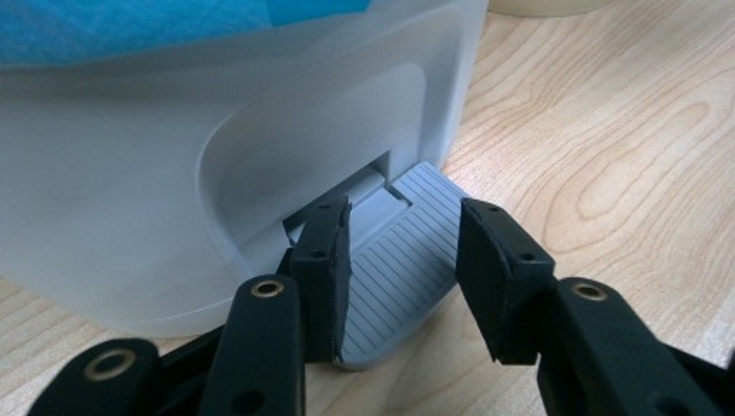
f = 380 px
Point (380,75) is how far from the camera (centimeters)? ~9.1 cm
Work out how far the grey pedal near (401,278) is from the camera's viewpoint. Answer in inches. ~4.1 in
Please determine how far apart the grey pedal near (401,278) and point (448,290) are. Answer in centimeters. ~1.4 cm
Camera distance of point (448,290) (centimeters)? ~10.5 cm
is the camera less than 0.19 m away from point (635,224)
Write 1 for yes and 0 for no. 1
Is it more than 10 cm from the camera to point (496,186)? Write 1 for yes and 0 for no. 1
